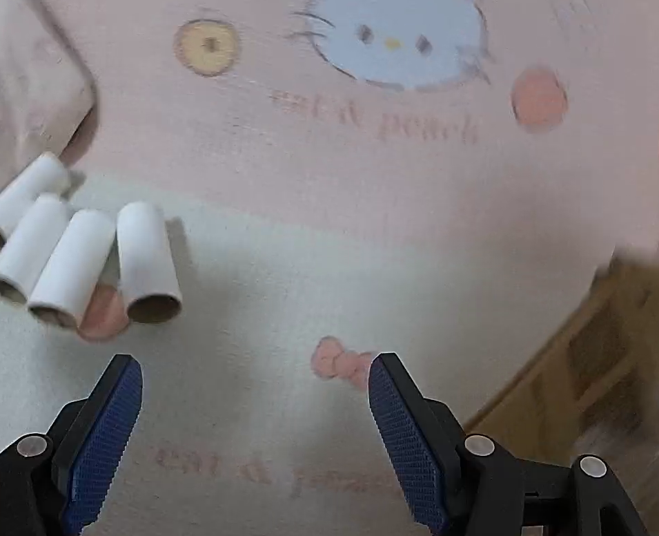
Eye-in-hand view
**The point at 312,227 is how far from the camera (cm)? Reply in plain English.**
About 33.7 centimeters.

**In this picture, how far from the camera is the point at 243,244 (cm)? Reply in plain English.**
It's roughly 30.9 centimeters from the lens.

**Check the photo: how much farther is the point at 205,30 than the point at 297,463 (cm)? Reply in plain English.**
Approximately 15.4 centimeters.

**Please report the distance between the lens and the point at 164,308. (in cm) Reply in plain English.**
The depth is 25.8 centimeters.

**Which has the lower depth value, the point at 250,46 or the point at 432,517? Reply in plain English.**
The point at 432,517, it seems.

